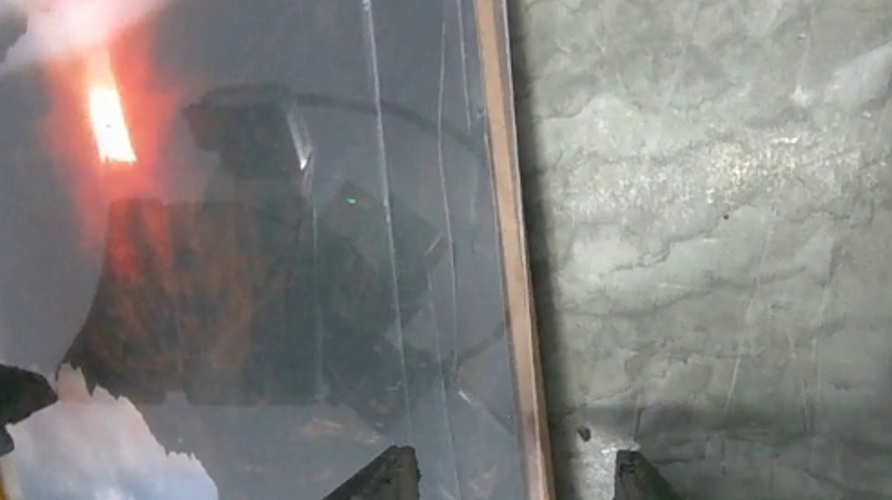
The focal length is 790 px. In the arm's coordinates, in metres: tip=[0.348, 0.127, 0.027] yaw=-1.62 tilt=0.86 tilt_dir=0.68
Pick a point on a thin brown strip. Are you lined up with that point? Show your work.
Thin brown strip: pixel (523, 392)
Going straight down, the gripper lands at: (565, 442)
Error right in the image ≈ -0.010 m
Error up in the image ≈ 0.009 m
Image right, in the arm's axes = (cos(yaw), sin(yaw)) = (cos(-1.62), sin(-1.62)) = (-0.049, -0.999)
Image up, in the arm's axes = (-sin(yaw), cos(yaw)) = (0.999, -0.049)
Move = error right × image right + error up × image up = -0.010 × (-0.049, -0.999) + 0.009 × (0.999, -0.049) = (0.009, 0.010) m
New position = tip + move = (0.348, 0.127) + (0.009, 0.010) = (0.357, 0.137) m
Length of the move = √(0.009² + 0.010²) = 0.013 m
Lined up (within 0.02 m)? 0.013 < 0.02, so yes
